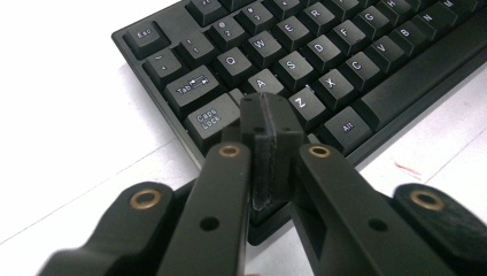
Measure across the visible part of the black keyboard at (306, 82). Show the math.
True size ≈ 16.1 cm
Edges: (141, 82), (456, 82)
Size in pixels = 456 - 141 = 315 px
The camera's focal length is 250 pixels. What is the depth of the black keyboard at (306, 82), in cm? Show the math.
Distance = focal length · true size / size in pixels = 250 · 16.1 / 315 = 12.8 cm
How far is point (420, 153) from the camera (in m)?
0.128
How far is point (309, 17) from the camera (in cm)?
13.4
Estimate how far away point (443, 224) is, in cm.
5.2
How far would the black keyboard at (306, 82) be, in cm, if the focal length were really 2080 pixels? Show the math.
Distance = focal length · true size / size in pixels = 2080 · 16.1 / 315 = 106.3 cm
